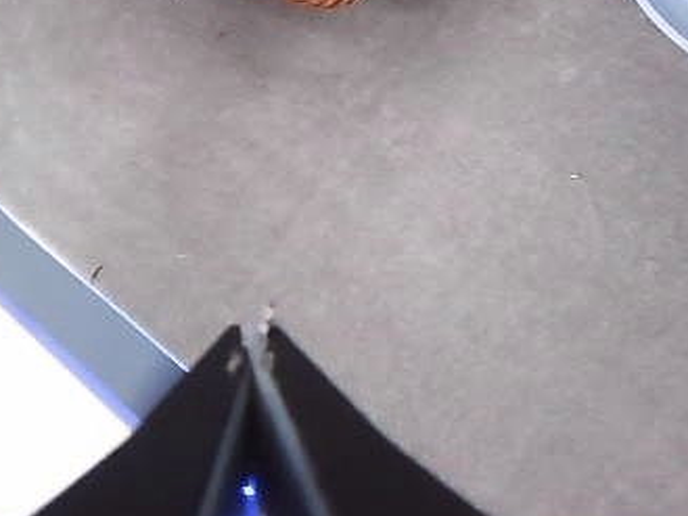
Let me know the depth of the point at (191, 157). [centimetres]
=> About 47.3 centimetres.
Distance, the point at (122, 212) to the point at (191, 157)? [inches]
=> ~1.8 inches
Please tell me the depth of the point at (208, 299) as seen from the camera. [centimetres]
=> Roughly 45.7 centimetres.
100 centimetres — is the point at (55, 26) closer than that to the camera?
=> yes
